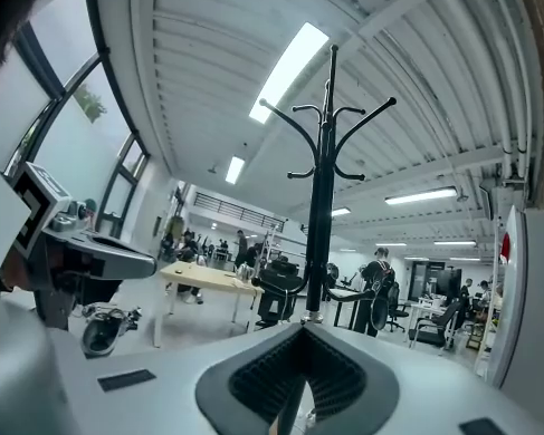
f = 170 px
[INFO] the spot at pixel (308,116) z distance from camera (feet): 6.5
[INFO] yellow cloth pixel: Not in this picture.
